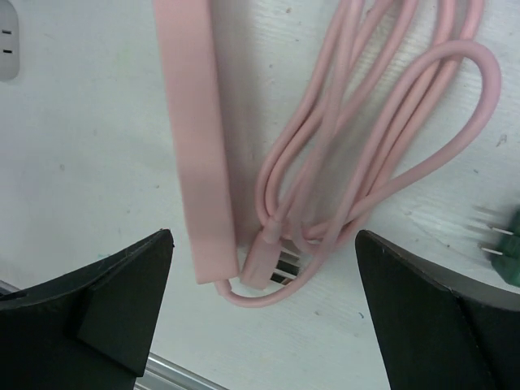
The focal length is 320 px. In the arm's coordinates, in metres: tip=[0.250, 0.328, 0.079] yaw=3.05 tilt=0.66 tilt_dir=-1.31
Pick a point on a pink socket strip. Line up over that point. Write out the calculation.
Pink socket strip: at (183, 20)
Where the gripper would land: (290, 202)
Offset right in the picture ≈ -0.052 m
Offset up in the picture ≈ 0.103 m
Picture right, in the arm's axes = (cos(yaw), sin(yaw)) = (cos(3.05), sin(3.05)) = (-0.996, 0.091)
Picture up, in the arm's axes = (-sin(yaw), cos(yaw)) = (-0.091, -0.996)
Move = offset right × picture right + offset up × picture up = -0.052 × (-0.996, 0.091) + 0.103 × (-0.091, -0.996) = (0.042, -0.107) m
Target = tip + move = (0.250, 0.328) + (0.042, -0.107) = (0.292, 0.221) m
Length of the move = √(0.042² + (-0.107)²) = 0.115 m
Already lined up (within 0.02 m)? 0.115 ≥ 0.02, so no
